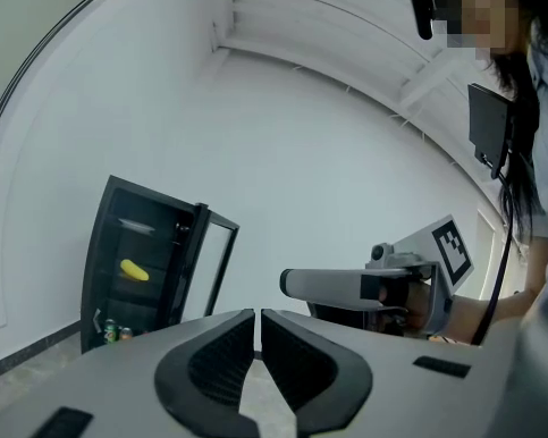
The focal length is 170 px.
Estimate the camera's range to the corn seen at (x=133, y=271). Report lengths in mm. approx. 584 millimeters
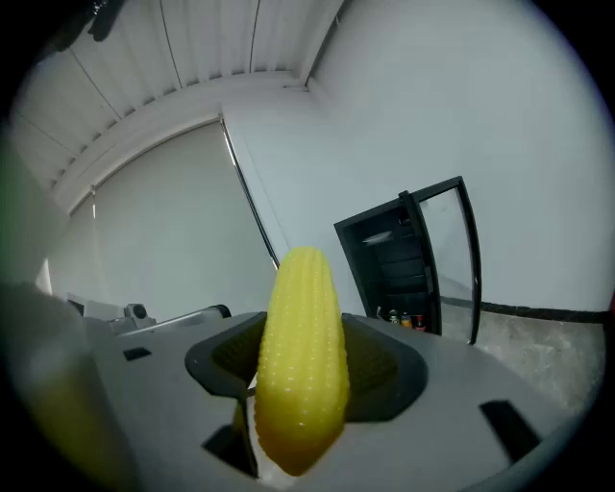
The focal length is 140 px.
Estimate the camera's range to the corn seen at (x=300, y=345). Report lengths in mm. approx. 71 millimeters
